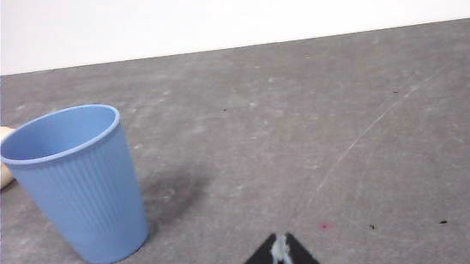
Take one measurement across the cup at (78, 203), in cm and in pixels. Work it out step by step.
Real size ~ 12.1 cm
Edge pixels: (54, 112), (94, 263)
Size in pixels = sqrt((94 - 54)**2 + (263 - 112)**2) = 156 px
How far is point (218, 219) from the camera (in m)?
0.329
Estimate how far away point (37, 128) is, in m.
0.291
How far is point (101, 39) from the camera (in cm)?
74.8
